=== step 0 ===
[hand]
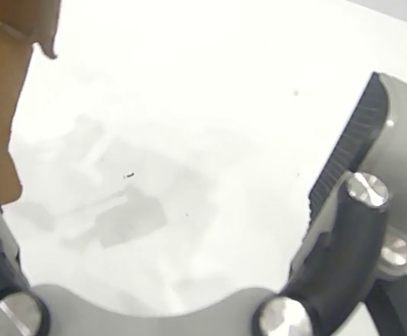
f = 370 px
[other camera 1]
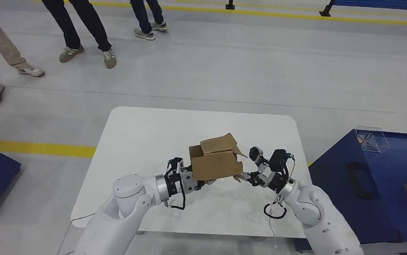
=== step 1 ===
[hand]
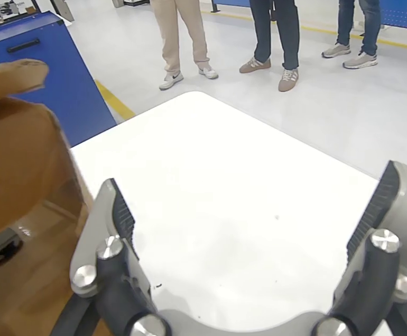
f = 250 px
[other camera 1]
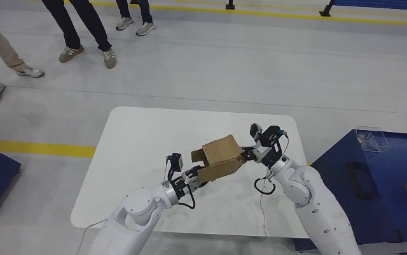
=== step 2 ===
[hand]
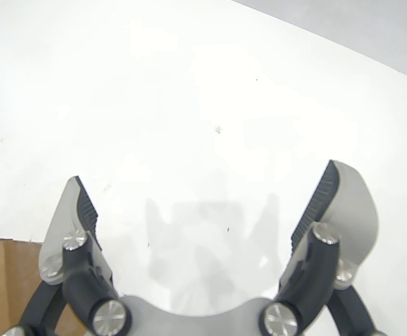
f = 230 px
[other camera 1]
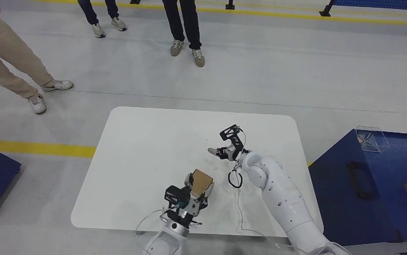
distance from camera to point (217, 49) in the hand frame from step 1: 306 centimeters
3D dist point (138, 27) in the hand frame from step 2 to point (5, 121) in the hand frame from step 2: 23 centimeters
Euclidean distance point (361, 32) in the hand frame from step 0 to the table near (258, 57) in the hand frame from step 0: 13 centimeters
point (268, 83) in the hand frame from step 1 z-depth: 219 centimeters
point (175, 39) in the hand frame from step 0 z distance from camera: 52 centimeters
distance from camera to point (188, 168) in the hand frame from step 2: 25 centimeters
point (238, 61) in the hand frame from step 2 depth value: 29 centimeters
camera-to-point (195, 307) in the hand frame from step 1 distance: 34 centimeters
